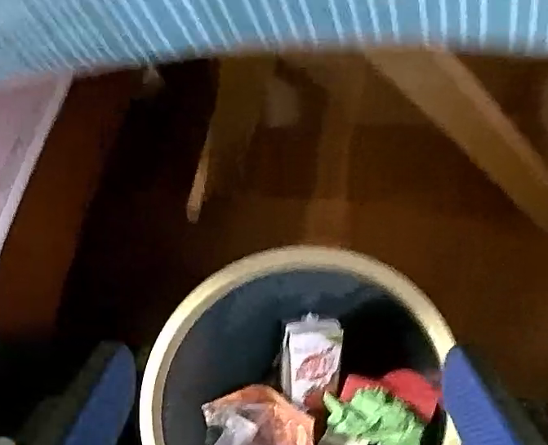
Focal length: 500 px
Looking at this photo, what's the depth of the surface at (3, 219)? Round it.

It's roughly 47 cm from the lens.

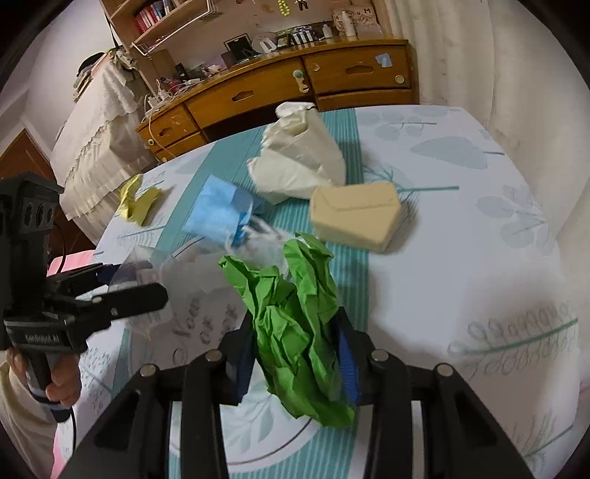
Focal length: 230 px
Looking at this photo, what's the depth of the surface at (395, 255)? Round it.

It's roughly 14 cm from the lens.

